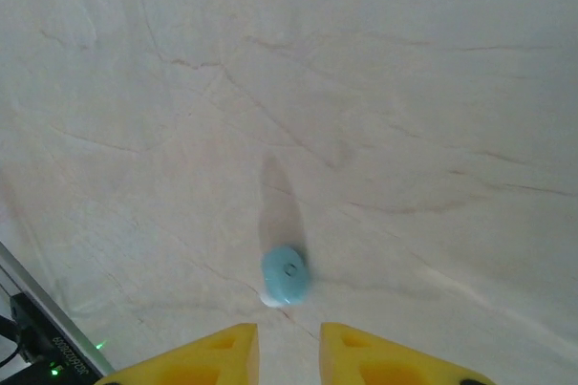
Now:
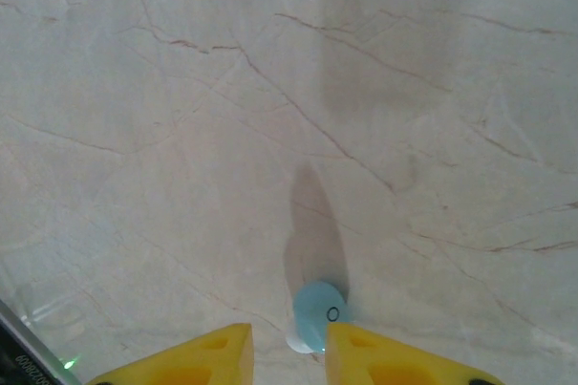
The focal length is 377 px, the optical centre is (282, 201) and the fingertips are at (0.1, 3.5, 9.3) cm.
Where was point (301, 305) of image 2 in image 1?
[272, 268]
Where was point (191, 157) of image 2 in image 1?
[188, 151]
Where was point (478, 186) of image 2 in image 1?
[389, 162]
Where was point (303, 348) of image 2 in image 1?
[272, 302]
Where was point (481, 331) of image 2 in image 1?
[402, 280]
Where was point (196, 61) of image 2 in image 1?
[190, 75]
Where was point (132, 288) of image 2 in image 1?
[146, 267]
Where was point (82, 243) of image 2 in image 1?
[107, 230]
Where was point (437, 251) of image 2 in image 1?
[366, 216]
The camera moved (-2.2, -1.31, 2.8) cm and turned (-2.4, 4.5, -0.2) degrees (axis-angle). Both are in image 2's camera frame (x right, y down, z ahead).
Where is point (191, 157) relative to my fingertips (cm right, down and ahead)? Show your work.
Same point in image 1: (188, 151)
Lens distortion: small
Corrected for the turn = (188, 151) rotated by (2.4, -4.5, 0.2) degrees = (155, 133)
Parallax in x = 155 − 191 = -36 px
Pixels from centre = 155 − 282 = -127 px
Depth = (focal length × move right − pixels from centre × move ahead) ÷ parallax = (377 × (-2.2) − (-127) × 2.8) ÷ (-36) = (-829.4 − (-355.6)) ÷ (-36) = -473.8 ÷ (-36) = 13.2 cm
Right of the camera = (x − centre x) × depth ÷ focal length = (191 − 282) × 13.2 ÷ 377 = -3.2 cm
Down from the camera = (y − centre y) × depth ÷ focal length = (157 − 201) × 13.2 ÷ 377 = -1.5 cm
From the fingertips = (right, down, depth) − fingertips = (-3.2, -1.5, 13.2) − (0.1, 3.5, 9.3) = (-3.3, -5.0, 3.9) cm
Would the fingertips close on that exact spot? no
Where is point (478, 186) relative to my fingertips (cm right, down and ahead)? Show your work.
Same point in image 1: (389, 162)
Lens distortion: small
Corrected for the turn = (389, 162) rotated by (2.4, -4.5, 0.2) degrees = (358, 147)
Parallax in x = 358 − 478 = -120 px
Pixels from centre = 358 − 282 = 76 px
Depth = (focal length × move right − pixels from centre × move ahead) ÷ parallax = (377 × (-2.2) − 76 × 2.8) ÷ (-120) = (-829.4 − 212.8) ÷ (-120) = -1042.2 ÷ (-120) = 8.7 cm
Right of the camera = (x − centre x) × depth ÷ focal length = (478 − 282) × 8.7 ÷ 377 = 4.5 cm
Down from the camera = (y − centre y) × depth ÷ focal length = (186 − 201) × 8.7 ÷ 377 = -0.3 cm
From the fingertips = (right, down, depth) − fingertips = (4.5, -0.3, 8.7) − (0.1, 3.5, 9.3) = (4.4, -3.8, -0.6) cm
Would the fingertips close on that exact spot? no
